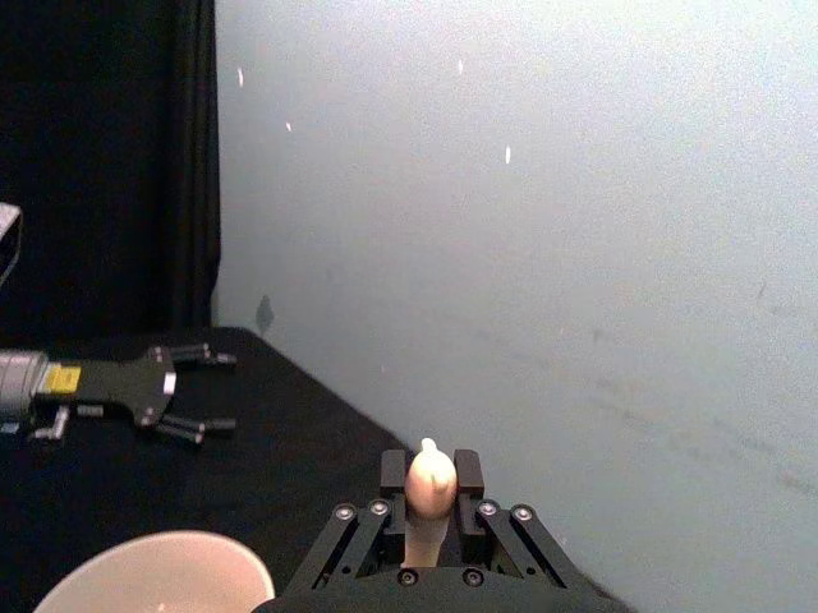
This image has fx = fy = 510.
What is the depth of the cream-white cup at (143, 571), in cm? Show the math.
Physical size ≈ 11.7 cm
Endpoints: (73, 571), (267, 571)
Apparent size = 267 − 73 = 194 px
Depth = focal length × physical size ÷ apparent size = 510 × 11.7 ÷ 194 = 30.8 cm
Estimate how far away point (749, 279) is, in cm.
34.5
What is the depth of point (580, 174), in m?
0.430
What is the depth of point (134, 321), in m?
1.011
